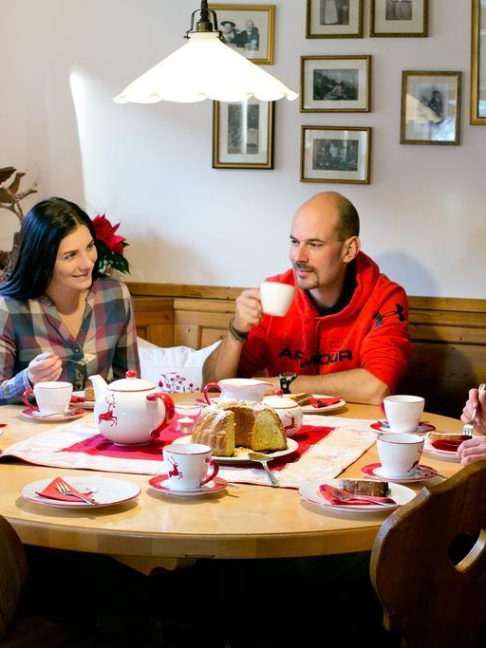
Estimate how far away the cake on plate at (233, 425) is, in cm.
199.8
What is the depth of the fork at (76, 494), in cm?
169.3
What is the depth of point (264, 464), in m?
1.930
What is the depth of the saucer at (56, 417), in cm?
232.4
